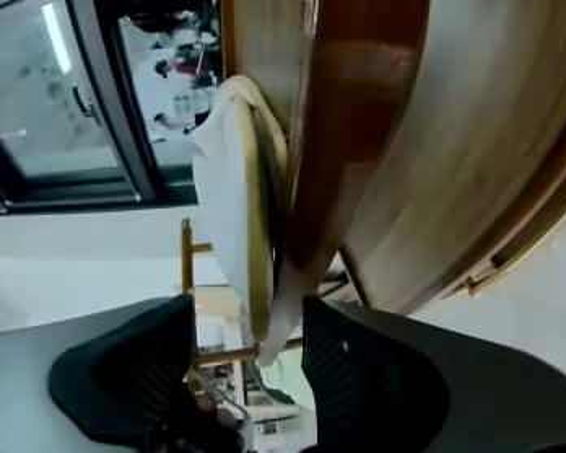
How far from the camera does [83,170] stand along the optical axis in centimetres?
91.3

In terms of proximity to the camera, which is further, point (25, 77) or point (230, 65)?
point (25, 77)

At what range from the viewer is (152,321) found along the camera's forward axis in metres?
0.070

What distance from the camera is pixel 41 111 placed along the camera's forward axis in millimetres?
602

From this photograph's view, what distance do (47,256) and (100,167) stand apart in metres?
0.464

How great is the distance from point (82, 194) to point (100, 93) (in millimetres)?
577

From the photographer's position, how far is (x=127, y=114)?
646mm

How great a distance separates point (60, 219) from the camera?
855 mm

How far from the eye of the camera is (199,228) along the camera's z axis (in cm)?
96.4

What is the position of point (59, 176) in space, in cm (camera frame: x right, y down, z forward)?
(-108.8, -20.3, 89.3)

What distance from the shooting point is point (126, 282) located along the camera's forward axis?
101.7cm

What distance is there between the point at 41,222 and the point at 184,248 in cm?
95.1

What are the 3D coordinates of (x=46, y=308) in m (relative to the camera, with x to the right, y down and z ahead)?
(-1.634, 0.674, 1.278)

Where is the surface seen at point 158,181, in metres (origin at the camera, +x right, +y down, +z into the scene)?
(-0.562, -0.192, 1.009)

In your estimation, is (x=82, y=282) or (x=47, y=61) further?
(x=82, y=282)

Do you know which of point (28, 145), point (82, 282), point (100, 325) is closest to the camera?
point (100, 325)

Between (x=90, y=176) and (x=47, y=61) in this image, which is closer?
(x=47, y=61)

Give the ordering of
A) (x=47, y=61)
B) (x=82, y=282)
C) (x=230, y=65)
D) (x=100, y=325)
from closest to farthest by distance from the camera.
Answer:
1. (x=100, y=325)
2. (x=230, y=65)
3. (x=47, y=61)
4. (x=82, y=282)

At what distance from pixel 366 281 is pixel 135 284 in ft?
3.396

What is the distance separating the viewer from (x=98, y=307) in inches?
50.78

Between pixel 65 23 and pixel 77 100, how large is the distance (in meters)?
0.273

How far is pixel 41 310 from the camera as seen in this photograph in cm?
130.6

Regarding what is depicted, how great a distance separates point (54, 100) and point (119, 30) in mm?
393
